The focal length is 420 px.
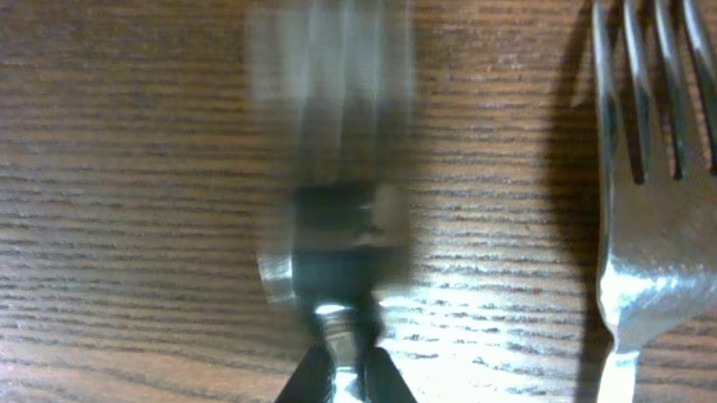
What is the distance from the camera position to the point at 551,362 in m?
0.11

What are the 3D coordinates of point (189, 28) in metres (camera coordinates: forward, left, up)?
(0.081, 0.033, 0.034)

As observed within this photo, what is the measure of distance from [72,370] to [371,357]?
7.5 centimetres

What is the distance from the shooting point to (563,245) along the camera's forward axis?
0.326ft

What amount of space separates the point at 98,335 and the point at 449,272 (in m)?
0.09

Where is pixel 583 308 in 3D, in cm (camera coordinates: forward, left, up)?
(10.4, -5.6, -2.7)

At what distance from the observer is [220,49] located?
0.08 meters

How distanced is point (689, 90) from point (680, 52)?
10mm

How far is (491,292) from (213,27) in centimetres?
8.4

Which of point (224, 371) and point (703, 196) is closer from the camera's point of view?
point (703, 196)

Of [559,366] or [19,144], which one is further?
[559,366]

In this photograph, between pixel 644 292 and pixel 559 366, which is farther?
pixel 559 366

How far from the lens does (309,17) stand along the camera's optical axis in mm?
82

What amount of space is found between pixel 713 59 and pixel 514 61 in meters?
0.04

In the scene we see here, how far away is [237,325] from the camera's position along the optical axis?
0.10m

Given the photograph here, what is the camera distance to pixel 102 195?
88 mm

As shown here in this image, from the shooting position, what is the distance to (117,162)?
8.7 centimetres

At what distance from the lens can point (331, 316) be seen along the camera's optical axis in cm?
9.9

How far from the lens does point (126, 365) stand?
0.10m

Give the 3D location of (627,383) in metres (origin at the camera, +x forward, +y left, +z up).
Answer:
(0.105, -0.067, -0.045)

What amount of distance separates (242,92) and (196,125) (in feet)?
0.04
